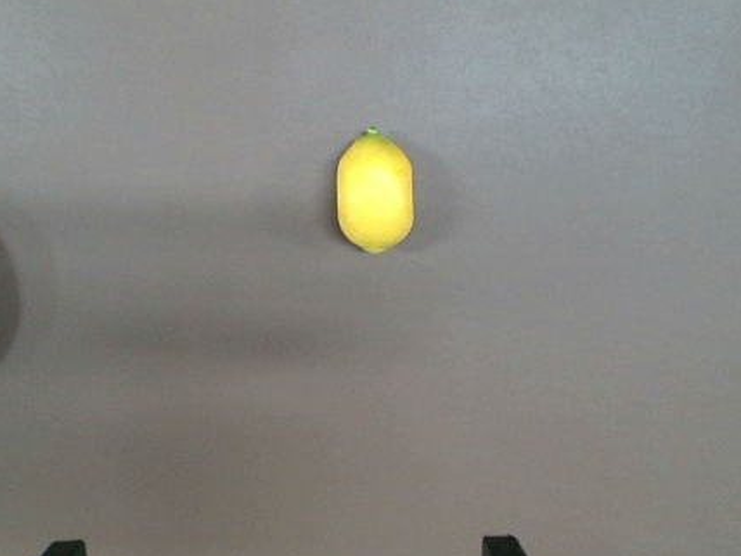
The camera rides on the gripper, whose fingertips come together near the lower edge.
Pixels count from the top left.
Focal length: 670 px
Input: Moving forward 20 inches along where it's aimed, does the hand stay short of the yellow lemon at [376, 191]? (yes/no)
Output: No
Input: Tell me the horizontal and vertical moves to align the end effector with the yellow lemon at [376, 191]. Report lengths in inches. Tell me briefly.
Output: 1.8 inches right and 4.0 inches up in the gripper's frame.
